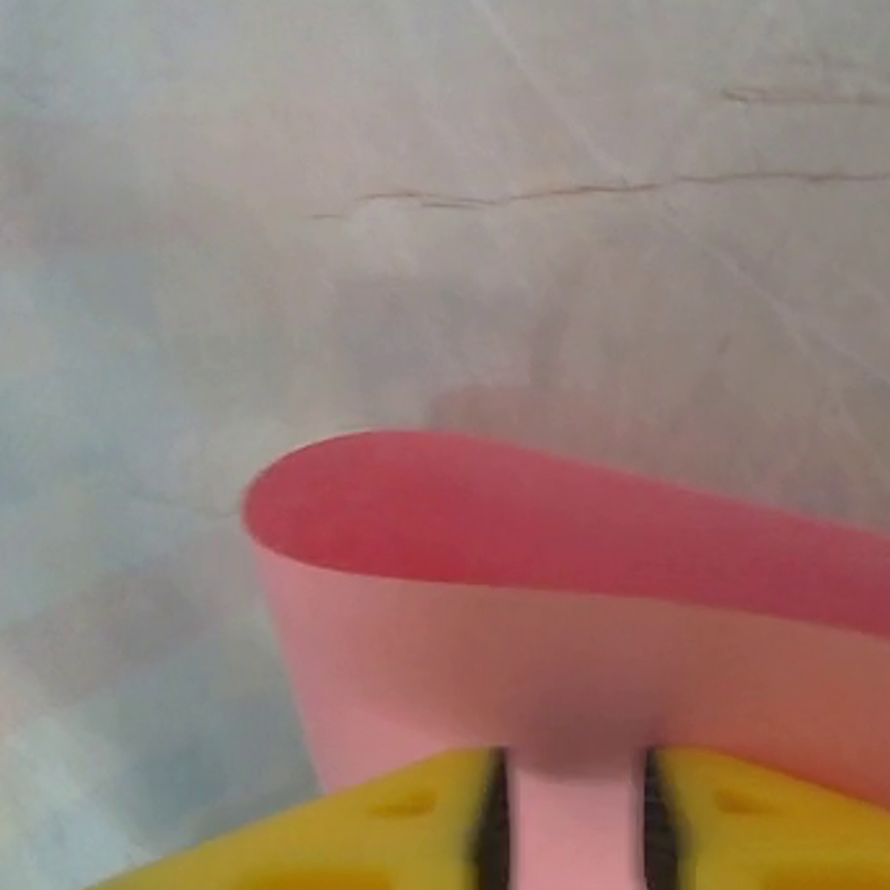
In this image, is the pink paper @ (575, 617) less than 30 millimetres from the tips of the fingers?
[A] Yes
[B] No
A

